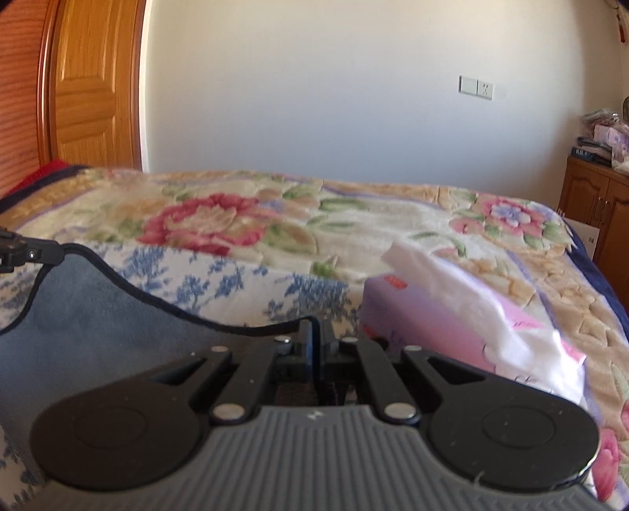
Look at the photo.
Operator: Is it the tissue pack at pixel (452, 326) or pixel (315, 23) that's closer to the camera?
Robot: tissue pack at pixel (452, 326)
Operator: Is it pixel (403, 268) or pixel (262, 47) that's closer to the camera?
Robot: pixel (403, 268)
Operator: Is it pixel (182, 66) or pixel (405, 304) that's closer to the camera?
Robot: pixel (405, 304)
